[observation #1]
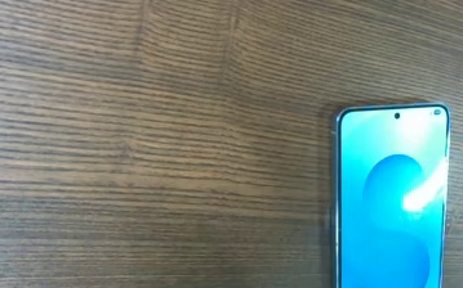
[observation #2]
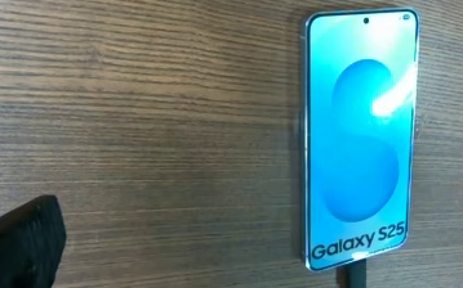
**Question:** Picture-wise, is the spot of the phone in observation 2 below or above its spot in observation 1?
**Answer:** above

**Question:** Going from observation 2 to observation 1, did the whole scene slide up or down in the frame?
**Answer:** down

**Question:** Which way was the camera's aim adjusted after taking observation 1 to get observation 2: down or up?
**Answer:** down

